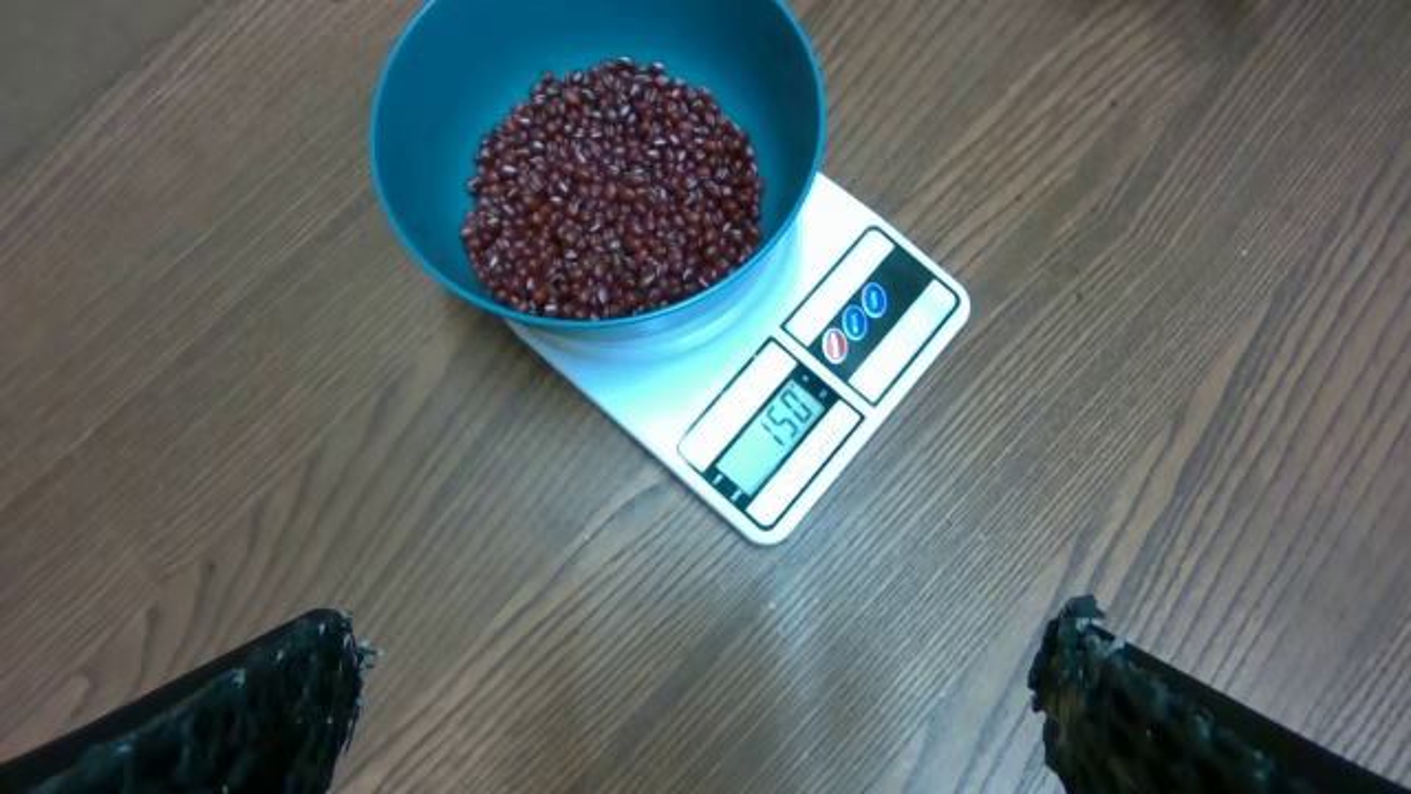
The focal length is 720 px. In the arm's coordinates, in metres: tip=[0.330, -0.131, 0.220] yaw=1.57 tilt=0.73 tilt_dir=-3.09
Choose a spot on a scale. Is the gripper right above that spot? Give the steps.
Scale: pixel (894, 265)
Going straight down, the gripper lands at: (726, 617)
Error right in the picture ≈ 0.076 m
Error up in the picture ≈ 0.156 m
Picture right, in the arm's axes = (cos(yaw), sin(yaw)) = (cos(1.57), sin(1.57)) = (0.001, 1.000)
Picture up, in the arm's axes = (-sin(yaw), cos(yaw)) = (-1.000, 0.001)
Move = error right × picture right + error up × picture up = 0.076 × (0.001, 1.000) + 0.156 × (-1.000, 0.001) = (-0.156, 0.076) m
New position = tip + move = (0.330, -0.131) + (-0.156, 0.076) = (0.174, -0.055) m
Distance to move = √((-0.156)² + 0.076²) = 0.174 m
Lined up (within 0.02 m)? 0.174 ≥ 0.02, so no
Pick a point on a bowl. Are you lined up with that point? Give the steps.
Bowl: pixel (422, 120)
Going straight down, the gripper lands at: (726, 617)
Error right in the picture ≈ -0.121 m
Error up in the picture ≈ 0.189 m
Picture right, in the arm's axes = (cos(yaw), sin(yaw)) = (cos(1.57), sin(1.57)) = (0.001, 1.000)
Picture up, in the arm's axes = (-sin(yaw), cos(yaw)) = (-1.000, 0.001)
Move = error right × picture right + error up × picture up = -0.121 × (0.001, 1.000) + 0.189 × (-1.000, 0.001) = (-0.189, -0.121) m
New position = tip + move = (0.330, -0.131) + (-0.189, -0.121) = (0.141, -0.252) m
Distance to move = √((-0.189)² + (-0.121)²) = 0.224 m
Lined up (within 0.02 m)? 0.224 ≥ 0.02, so no
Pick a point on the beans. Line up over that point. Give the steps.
Beans: pixel (614, 186)
Going straight down, the gripper lands at: (726, 617)
Error right in the picture ≈ -0.048 m
Error up in the picture ≈ 0.177 m
Picture right, in the arm's axes = (cos(yaw), sin(yaw)) = (cos(1.57), sin(1.57)) = (0.001, 1.000)
Picture up, in the arm's axes = (-sin(yaw), cos(yaw)) = (-1.000, 0.001)
Move = error right × picture right + error up × picture up = -0.048 × (0.001, 1.000) + 0.177 × (-1.000, 0.001) = (-0.177, -0.048) m
New position = tip + move = (0.330, -0.131) + (-0.177, -0.048) = (0.153, -0.179) m
Distance to move = √((-0.177)² + (-0.048)²) = 0.183 m
Already lined up (within 0.02 m)? 0.183 ≥ 0.02, so no
